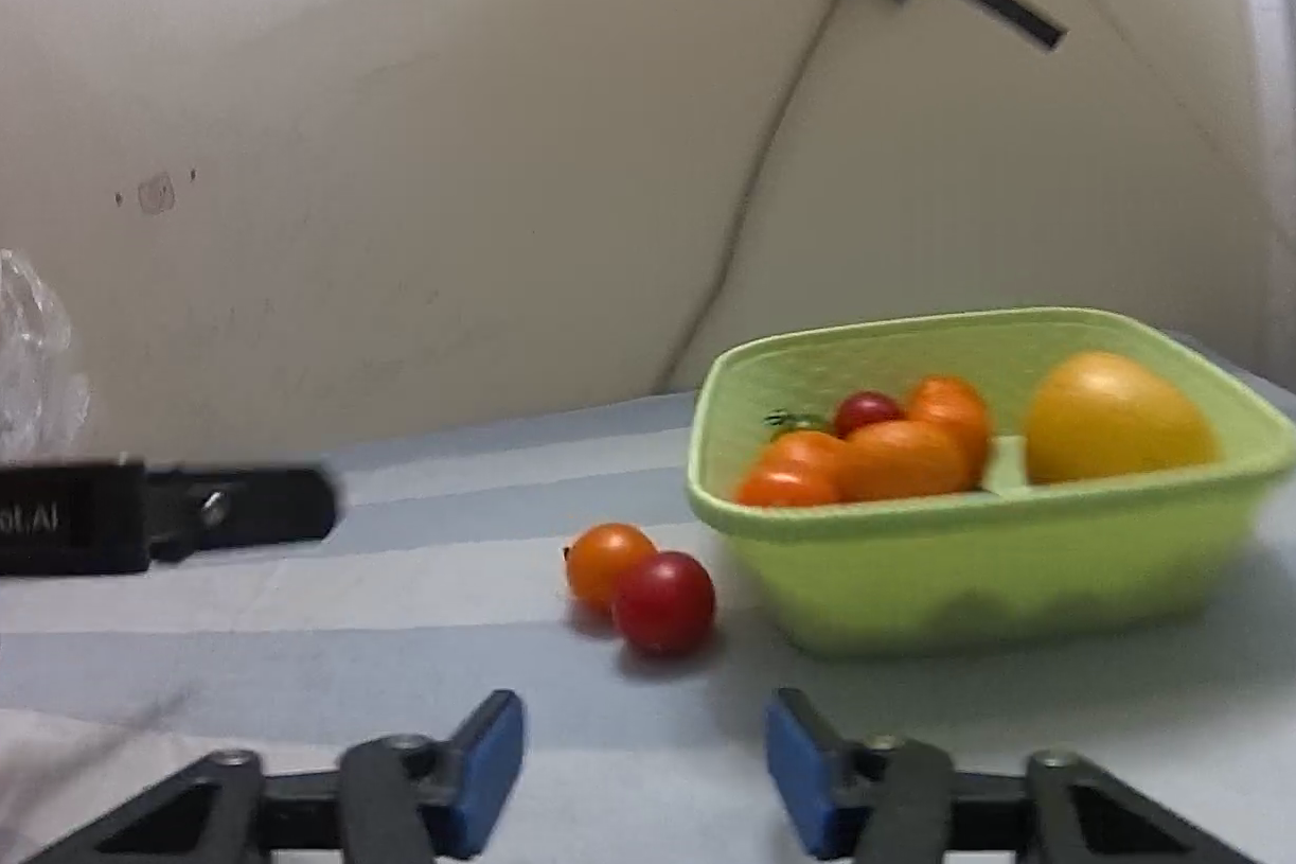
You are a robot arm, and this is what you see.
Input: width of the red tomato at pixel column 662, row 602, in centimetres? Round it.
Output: 3cm.
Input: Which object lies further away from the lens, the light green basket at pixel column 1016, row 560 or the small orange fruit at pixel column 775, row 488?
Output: The small orange fruit.
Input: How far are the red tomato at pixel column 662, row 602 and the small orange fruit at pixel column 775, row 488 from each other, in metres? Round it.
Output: 0.04m.
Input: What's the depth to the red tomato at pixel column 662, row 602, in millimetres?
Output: 201mm.
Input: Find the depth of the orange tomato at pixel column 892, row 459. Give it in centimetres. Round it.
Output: 19cm.
